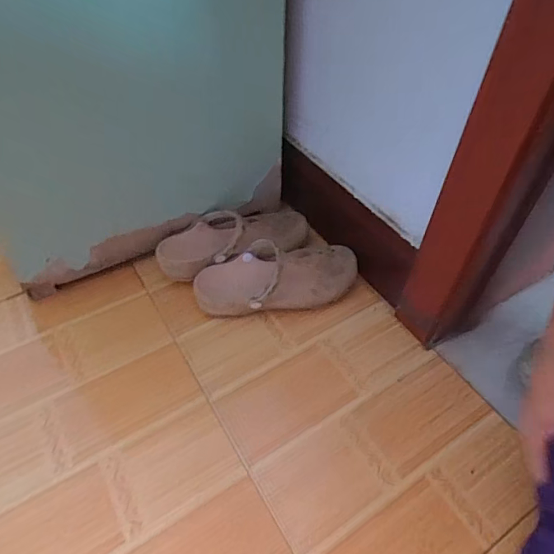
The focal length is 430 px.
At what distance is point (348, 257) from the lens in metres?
0.658

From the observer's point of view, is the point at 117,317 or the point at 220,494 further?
the point at 117,317

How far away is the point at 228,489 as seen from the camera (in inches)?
18.94

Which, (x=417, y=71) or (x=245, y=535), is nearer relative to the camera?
(x=245, y=535)

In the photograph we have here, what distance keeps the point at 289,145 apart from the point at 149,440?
470mm

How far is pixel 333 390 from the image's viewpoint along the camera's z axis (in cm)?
56.0

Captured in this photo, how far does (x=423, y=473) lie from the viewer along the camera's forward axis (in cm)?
49.8

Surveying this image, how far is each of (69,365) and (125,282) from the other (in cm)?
15.0

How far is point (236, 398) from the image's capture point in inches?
21.68

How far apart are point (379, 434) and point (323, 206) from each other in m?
0.373

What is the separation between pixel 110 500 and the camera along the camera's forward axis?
18.56 inches

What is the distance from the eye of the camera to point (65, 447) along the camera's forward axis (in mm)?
506

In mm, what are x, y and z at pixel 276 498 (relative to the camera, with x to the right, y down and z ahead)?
(0, 246, 477)

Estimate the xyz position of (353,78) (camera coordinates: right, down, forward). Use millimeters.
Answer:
(110, -286, 619)

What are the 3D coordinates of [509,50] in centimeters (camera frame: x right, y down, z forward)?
(19.8, -19.4, 36.7)

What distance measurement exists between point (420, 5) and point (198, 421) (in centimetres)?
55.8

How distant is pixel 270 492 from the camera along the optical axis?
1.576 feet

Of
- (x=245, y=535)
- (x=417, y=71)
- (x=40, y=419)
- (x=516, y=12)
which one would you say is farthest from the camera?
(x=417, y=71)

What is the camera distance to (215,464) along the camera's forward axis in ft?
1.632

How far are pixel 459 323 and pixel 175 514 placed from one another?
0.432 m

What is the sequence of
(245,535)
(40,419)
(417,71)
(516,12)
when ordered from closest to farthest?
(516,12), (245,535), (40,419), (417,71)

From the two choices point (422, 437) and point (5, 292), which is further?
point (5, 292)

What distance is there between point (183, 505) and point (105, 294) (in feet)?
1.099
